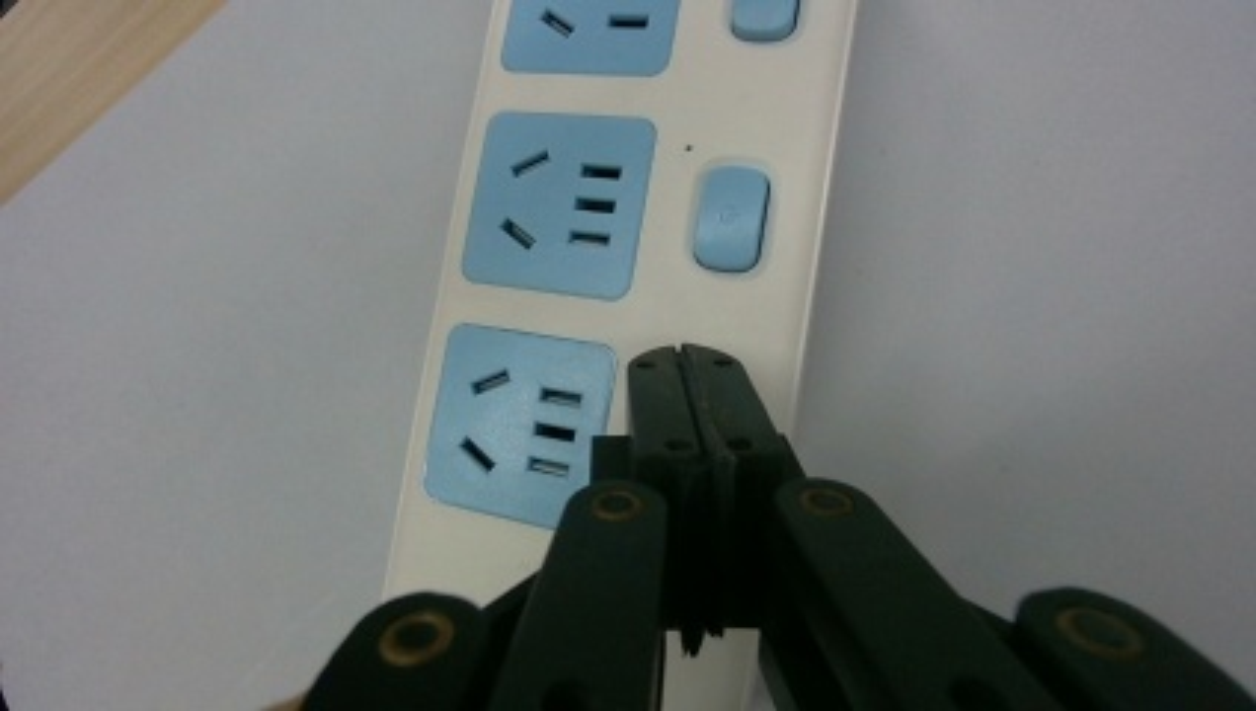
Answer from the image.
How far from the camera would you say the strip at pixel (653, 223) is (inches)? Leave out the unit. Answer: 4.5
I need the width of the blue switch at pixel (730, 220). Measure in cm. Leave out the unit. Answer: 1.2
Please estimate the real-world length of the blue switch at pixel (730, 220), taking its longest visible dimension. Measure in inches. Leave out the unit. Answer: 0.7
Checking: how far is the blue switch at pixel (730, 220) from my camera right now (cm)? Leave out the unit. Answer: 11.0
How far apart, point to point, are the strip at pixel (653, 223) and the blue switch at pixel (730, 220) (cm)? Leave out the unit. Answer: 1.4
